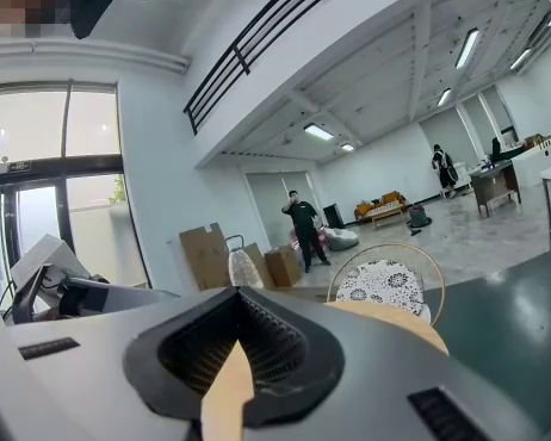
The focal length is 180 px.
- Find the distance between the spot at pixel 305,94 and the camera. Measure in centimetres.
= 221.8
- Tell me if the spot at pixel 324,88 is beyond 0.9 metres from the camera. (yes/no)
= Yes.
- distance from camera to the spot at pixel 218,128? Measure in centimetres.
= 223.0
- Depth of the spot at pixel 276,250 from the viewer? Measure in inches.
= 135.2
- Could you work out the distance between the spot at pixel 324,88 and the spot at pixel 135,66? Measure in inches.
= 143.2
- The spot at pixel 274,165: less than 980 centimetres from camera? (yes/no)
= Yes.
